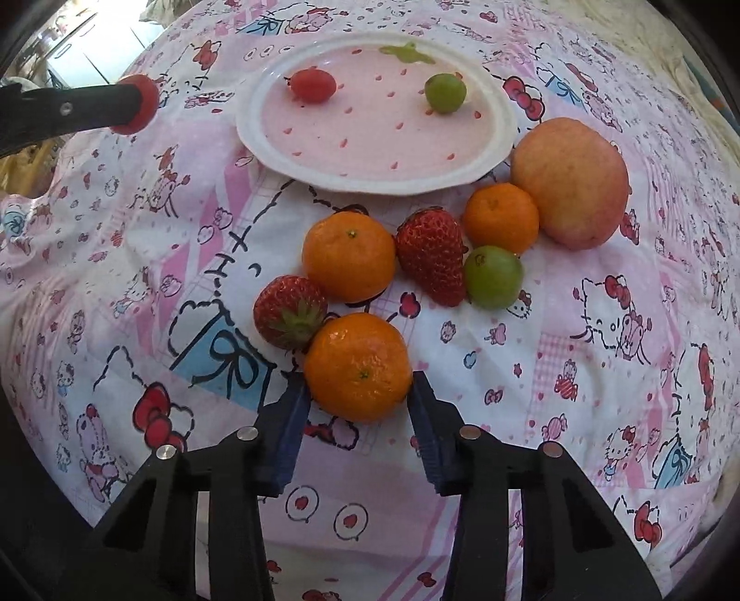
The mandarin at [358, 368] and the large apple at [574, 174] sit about 14.0 cm from each other.
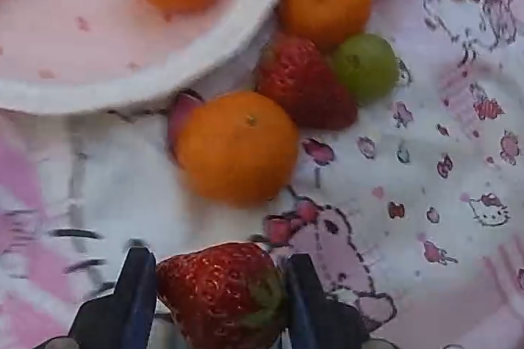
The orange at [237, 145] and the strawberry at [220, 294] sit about 5.8 cm from each other.
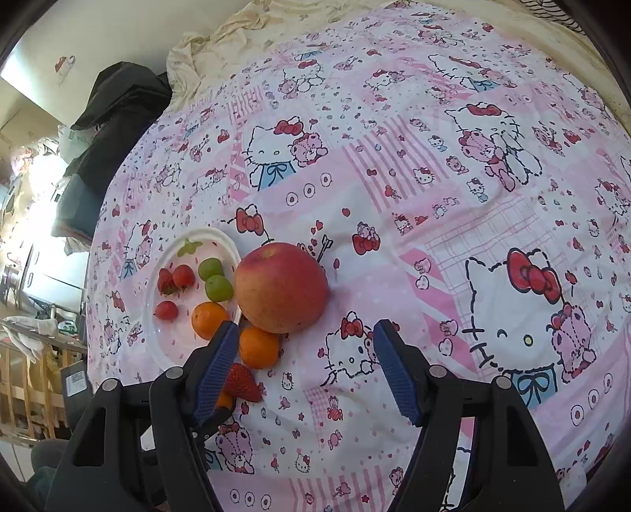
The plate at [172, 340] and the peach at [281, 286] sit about 21.9 cm from each other.
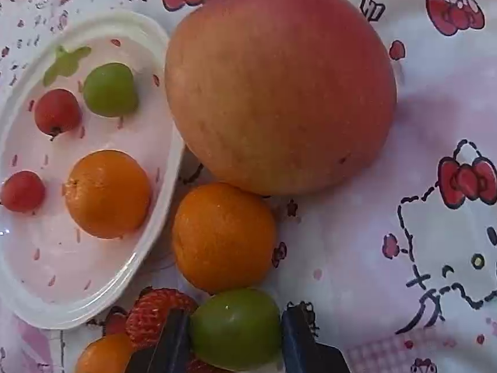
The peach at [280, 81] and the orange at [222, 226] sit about 5.4 cm from each other.
